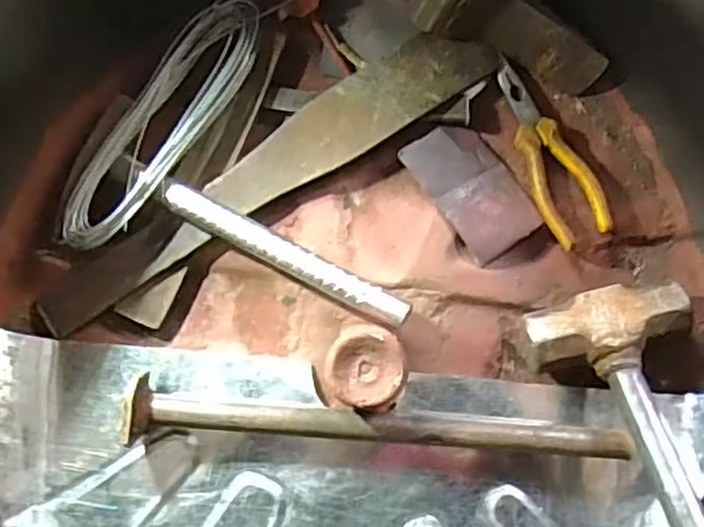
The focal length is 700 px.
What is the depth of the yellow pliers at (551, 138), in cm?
56.9
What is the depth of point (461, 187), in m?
0.56
